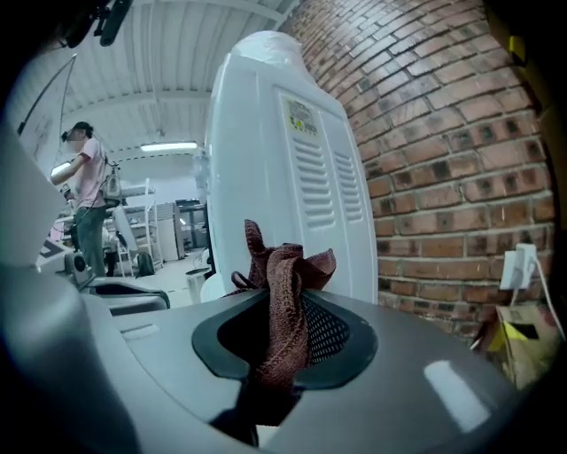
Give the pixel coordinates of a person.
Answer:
[89, 195]

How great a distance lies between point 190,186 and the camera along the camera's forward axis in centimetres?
332.4

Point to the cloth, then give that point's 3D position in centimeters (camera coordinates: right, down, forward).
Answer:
(284, 301), at (-0.1, 5.1, 8.0)

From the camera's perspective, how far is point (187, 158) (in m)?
3.023

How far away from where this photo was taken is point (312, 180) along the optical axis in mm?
159

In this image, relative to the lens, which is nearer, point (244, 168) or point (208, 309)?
point (208, 309)

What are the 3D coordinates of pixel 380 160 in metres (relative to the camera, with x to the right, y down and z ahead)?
(0.278, -0.183, 0.323)

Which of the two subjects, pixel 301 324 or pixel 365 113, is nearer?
pixel 301 324

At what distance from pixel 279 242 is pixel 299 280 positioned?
4.7 centimetres

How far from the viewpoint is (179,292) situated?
45.38 inches

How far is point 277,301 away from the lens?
8.1 centimetres

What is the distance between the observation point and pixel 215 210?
0.372 ft

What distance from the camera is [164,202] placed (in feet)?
9.864

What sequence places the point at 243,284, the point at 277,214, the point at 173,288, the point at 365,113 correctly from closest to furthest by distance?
the point at 243,284
the point at 277,214
the point at 365,113
the point at 173,288

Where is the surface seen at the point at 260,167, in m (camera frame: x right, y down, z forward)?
(-0.026, -0.058, 0.130)

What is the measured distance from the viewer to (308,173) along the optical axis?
157 mm

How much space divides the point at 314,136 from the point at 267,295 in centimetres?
20.3

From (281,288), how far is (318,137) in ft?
0.657

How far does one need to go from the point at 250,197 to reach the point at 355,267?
190 mm
